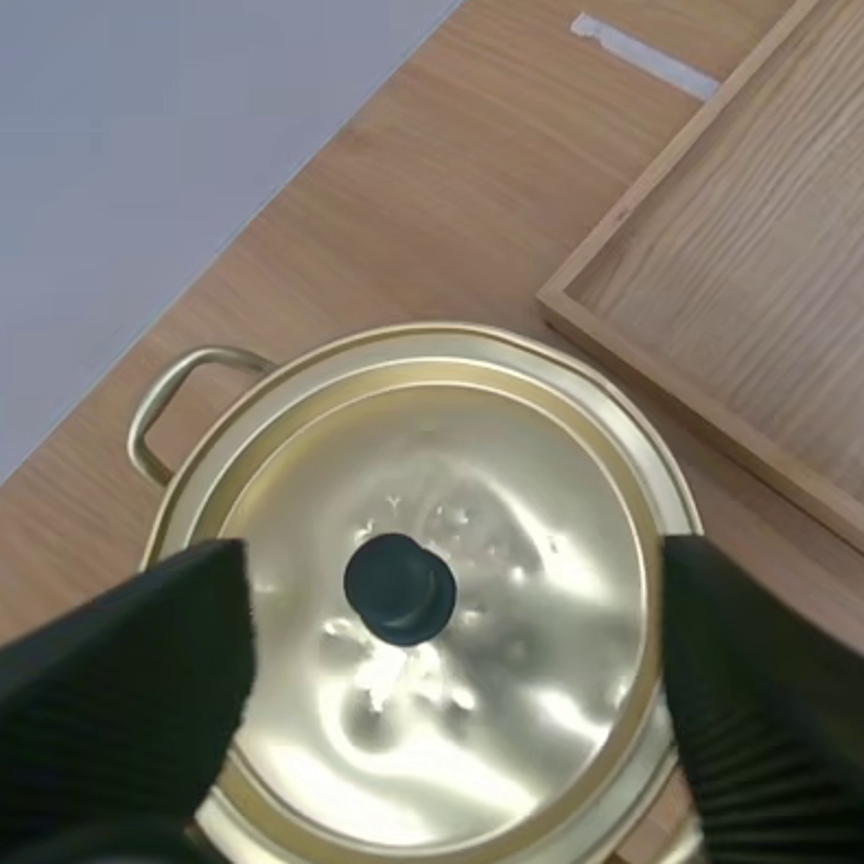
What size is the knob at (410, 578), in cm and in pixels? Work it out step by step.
True size ≈ 2.7 cm
Opposite edges: (363, 626), (436, 553)
Apparent size = √((436 - 363)² + (626 - 553)²) = 103 px
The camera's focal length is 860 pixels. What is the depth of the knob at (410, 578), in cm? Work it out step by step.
Depth = focal length · true size / apparent size = 860 · 2.7 / 103 = 22.5 cm
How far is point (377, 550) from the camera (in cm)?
22.3
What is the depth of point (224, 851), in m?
0.23
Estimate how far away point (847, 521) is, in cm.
28.1
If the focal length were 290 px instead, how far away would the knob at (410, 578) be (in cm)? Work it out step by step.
Depth = focal length · true size / apparent size = 290 · 2.7 / 103 = 7.6 cm
